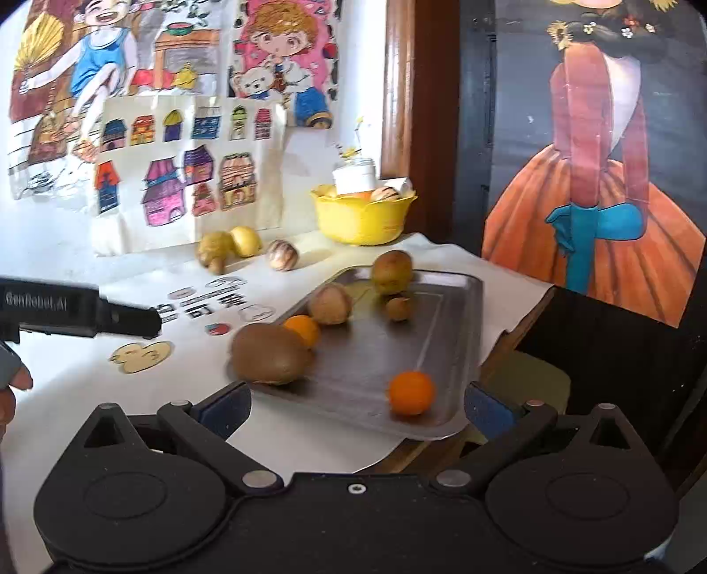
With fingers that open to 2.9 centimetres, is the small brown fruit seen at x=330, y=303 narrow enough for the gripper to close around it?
No.
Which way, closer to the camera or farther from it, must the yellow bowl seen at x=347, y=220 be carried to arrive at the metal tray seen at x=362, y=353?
Closer.
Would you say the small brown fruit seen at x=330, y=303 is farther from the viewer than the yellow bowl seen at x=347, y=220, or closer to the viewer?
Closer.
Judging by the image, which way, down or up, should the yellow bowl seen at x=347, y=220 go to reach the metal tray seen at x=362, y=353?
Down.
